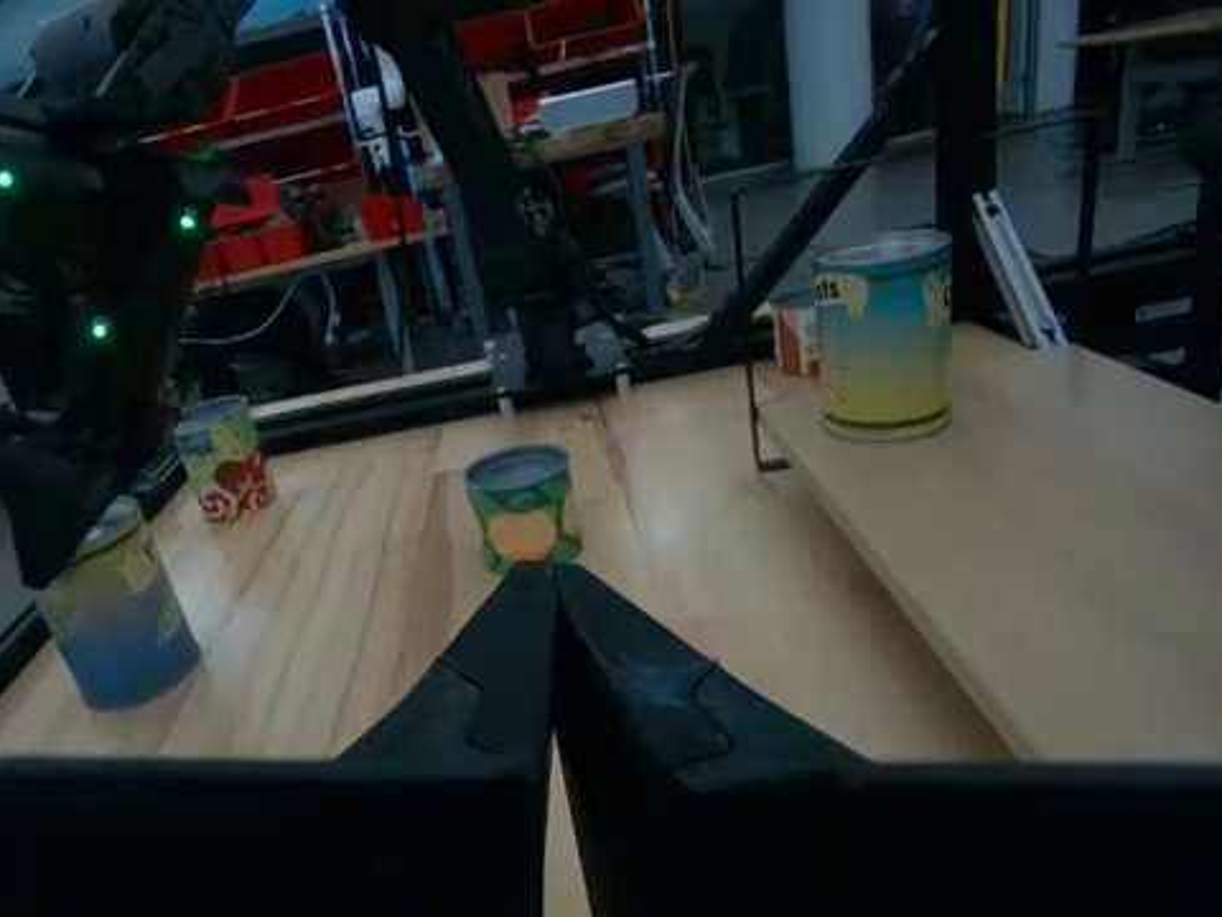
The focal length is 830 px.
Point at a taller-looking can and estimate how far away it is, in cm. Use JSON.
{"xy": [882, 332], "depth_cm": 42.8}
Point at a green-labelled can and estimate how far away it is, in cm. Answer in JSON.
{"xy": [523, 505], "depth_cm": 47.0}
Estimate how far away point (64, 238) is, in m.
0.337
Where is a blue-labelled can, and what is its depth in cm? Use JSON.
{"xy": [120, 592], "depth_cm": 42.3}
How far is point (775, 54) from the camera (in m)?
4.081
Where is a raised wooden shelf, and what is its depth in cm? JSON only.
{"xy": [994, 551], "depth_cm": 33.9}
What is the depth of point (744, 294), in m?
0.707
